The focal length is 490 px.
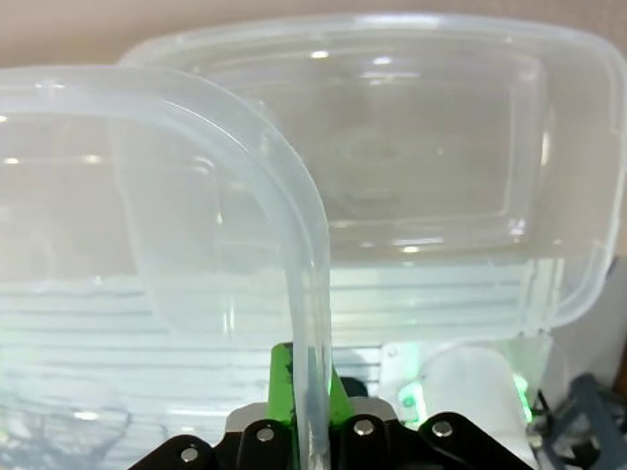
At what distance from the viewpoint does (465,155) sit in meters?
0.383

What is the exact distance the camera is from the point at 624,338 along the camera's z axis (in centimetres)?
150.9

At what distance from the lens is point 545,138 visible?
37.5 centimetres

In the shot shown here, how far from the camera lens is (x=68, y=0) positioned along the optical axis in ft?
1.076

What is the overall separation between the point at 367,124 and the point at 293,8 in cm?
10.4

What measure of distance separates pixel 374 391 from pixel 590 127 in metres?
0.452

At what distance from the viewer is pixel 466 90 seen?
36.1 centimetres

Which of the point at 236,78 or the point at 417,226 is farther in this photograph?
the point at 417,226

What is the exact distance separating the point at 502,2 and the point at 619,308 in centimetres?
150.6

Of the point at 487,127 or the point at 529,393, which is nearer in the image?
the point at 487,127

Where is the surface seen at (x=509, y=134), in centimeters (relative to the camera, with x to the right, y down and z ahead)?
(15.8, -8.2, 37.4)

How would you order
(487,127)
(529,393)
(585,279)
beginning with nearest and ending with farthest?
(585,279), (487,127), (529,393)

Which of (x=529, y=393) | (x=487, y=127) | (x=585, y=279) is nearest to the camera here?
(x=585, y=279)

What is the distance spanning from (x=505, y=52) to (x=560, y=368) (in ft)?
5.056

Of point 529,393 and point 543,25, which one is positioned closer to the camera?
point 543,25

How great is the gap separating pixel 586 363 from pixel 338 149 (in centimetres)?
160.2

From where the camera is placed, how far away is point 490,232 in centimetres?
41.1

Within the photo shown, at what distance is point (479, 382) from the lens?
59.2 centimetres

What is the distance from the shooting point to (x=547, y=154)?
38.1 centimetres

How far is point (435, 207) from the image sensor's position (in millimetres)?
402

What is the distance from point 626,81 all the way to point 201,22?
0.297 meters

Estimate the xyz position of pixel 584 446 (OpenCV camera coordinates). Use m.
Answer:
(1.008, 0.759, 1.520)

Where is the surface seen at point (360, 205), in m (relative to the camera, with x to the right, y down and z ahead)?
(0.038, -0.025, 0.402)
